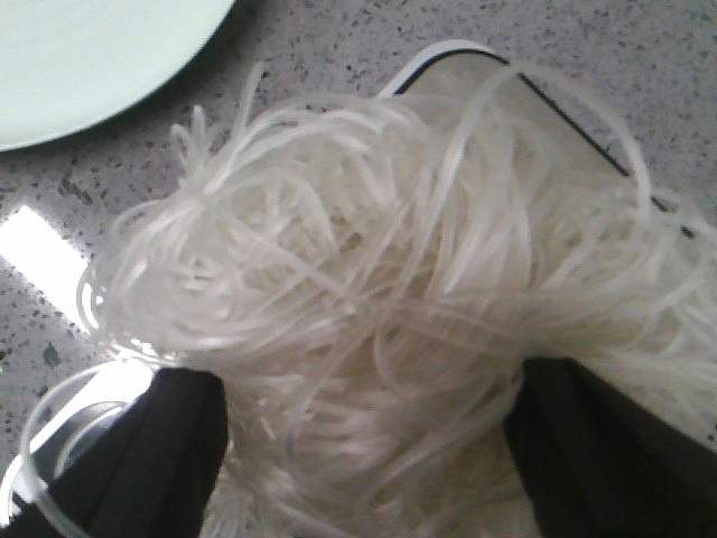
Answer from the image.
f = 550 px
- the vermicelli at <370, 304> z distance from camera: 11.2cm
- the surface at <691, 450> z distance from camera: 7.4cm
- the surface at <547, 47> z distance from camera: 20.4cm
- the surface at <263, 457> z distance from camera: 10.8cm
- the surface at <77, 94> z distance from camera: 17.8cm
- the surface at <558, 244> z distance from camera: 12.1cm
